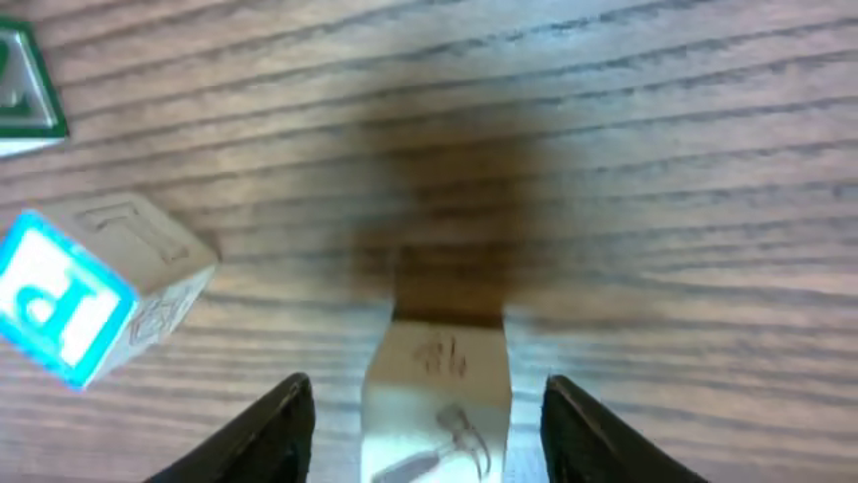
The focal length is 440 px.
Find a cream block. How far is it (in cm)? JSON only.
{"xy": [439, 401], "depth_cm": 8.5}
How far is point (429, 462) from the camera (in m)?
0.085
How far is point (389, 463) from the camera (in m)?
0.086
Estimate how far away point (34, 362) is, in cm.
13.5
